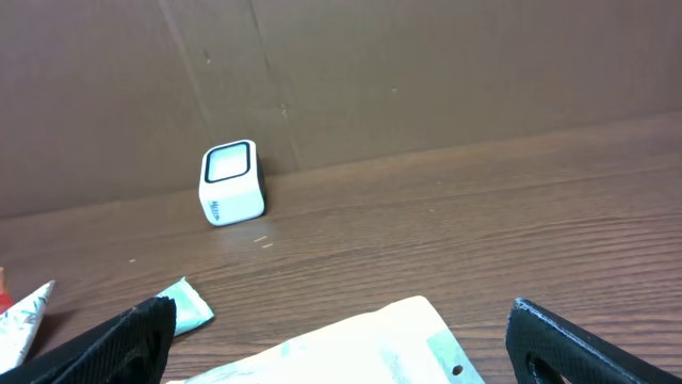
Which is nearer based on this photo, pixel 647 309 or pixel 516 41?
pixel 647 309

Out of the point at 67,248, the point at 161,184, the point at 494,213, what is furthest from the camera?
the point at 161,184

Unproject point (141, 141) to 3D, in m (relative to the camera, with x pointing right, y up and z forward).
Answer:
(-0.380, 0.095, 0.664)

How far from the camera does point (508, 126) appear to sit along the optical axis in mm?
580

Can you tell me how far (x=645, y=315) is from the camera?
10.23 inches

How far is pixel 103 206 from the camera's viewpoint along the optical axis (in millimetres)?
718

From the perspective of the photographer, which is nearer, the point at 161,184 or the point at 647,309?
the point at 647,309

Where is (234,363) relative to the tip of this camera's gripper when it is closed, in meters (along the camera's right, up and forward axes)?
(-0.087, -0.111, 0.195)

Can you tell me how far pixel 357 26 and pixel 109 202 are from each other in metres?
0.621

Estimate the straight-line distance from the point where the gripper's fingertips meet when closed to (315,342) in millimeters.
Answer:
202

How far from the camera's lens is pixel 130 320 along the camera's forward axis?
0.078 metres

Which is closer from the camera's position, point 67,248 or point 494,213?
point 494,213

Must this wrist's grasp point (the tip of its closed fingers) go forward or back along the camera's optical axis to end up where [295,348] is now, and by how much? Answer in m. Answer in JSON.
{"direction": "forward", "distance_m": 0.181}

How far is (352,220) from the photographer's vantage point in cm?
46.7

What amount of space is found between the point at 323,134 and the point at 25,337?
472 mm

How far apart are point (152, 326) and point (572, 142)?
609 millimetres

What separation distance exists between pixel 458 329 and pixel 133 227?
548 mm

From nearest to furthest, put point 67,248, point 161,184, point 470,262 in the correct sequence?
1. point 470,262
2. point 67,248
3. point 161,184

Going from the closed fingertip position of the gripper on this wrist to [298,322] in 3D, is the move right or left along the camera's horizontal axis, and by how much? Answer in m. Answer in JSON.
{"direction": "left", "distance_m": 0.037}

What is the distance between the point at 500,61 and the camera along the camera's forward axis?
0.534 meters

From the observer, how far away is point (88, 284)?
464mm

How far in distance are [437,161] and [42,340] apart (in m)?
0.569

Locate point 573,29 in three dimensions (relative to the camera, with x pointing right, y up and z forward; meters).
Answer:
(0.347, 0.237, 0.503)

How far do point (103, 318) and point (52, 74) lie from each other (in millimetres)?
488

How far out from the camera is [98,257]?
52.5cm

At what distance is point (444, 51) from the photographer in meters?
0.536

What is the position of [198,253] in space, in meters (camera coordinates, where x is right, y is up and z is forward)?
(-0.192, -0.086, 0.475)
